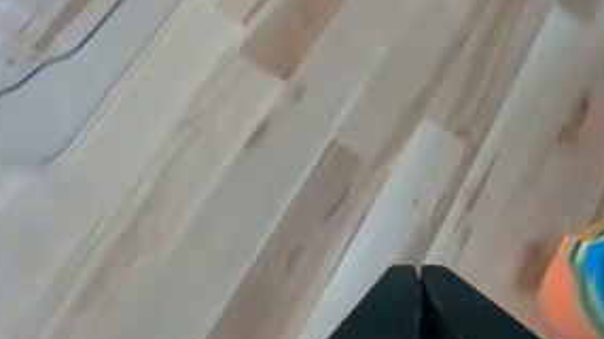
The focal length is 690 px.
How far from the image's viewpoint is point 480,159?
1.479 feet

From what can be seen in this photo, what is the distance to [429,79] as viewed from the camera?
1.541ft

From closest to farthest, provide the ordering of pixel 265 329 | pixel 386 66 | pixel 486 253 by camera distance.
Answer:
pixel 265 329 < pixel 486 253 < pixel 386 66

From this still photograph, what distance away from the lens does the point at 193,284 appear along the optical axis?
39.5 centimetres

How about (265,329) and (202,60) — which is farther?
(202,60)

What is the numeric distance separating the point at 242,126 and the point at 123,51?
89 millimetres

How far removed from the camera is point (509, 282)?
0.421 m

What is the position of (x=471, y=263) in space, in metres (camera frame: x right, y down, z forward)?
(0.107, 0.059, 0.422)

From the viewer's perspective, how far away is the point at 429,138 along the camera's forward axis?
45.2 cm

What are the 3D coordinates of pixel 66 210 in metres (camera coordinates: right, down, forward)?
(-0.132, 0.024, 0.402)

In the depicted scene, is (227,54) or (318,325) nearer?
(318,325)

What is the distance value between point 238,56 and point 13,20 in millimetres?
139

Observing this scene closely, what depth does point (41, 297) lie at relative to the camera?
38.2cm

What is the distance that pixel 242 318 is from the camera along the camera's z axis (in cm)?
39.2

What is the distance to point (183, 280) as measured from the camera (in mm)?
395

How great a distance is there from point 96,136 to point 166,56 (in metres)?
0.069

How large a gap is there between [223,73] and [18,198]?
14.3cm

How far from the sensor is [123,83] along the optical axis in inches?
17.19

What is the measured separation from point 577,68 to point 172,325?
33.4 cm

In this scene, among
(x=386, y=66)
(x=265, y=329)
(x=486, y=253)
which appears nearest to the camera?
(x=265, y=329)

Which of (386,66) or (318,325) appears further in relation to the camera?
(386,66)

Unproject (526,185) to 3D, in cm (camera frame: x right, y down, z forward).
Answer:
(15.1, 1.1, 44.8)

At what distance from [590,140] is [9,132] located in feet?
1.235
